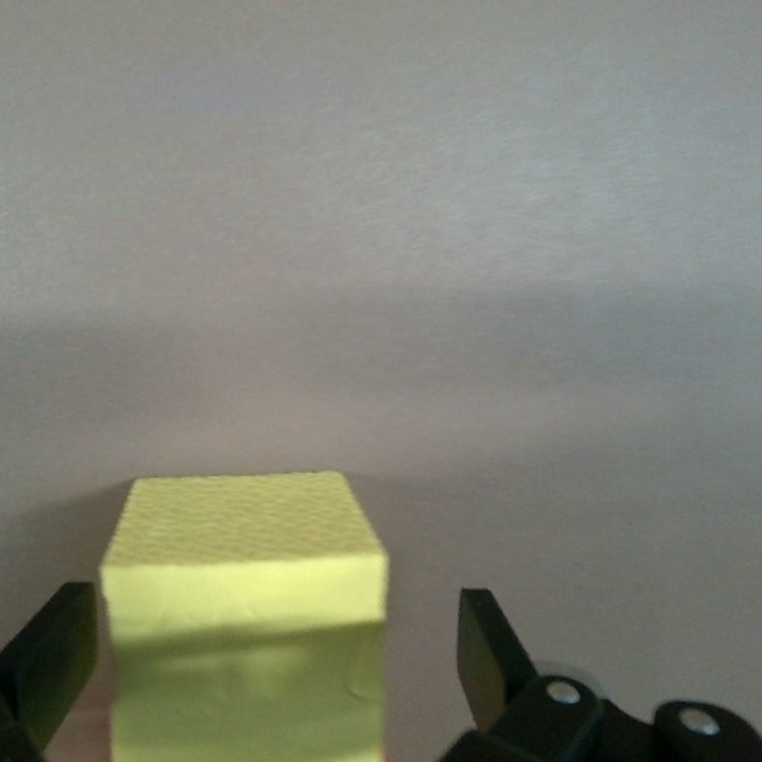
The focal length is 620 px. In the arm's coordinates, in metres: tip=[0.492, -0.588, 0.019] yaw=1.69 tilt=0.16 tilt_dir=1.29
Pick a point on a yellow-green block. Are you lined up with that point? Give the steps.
Yellow-green block: pixel (243, 583)
Spot straight below the gripper: (279, 620)
Error right in the picture ≈ -0.010 m
Error up in the picture ≈ 0.027 m
Picture right, in the arm's axes = (cos(yaw), sin(yaw)) = (cos(1.69), sin(1.69)) = (-0.119, 0.993)
Picture up, in the arm's axes = (-sin(yaw), cos(yaw)) = (-0.993, -0.119)
Move = error right × picture right + error up × picture up = -0.010 × (-0.119, 0.993) + 0.027 × (-0.993, -0.119) = (-0.026, -0.013) m
Target = tip + move = (0.492, -0.588) + (-0.026, -0.013) = (0.466, -0.601) m
Length of the move = √((-0.026)² + (-0.013)²) = 0.029 m
Lined up (within 0.02 m)? 0.029 ≥ 0.02, so no
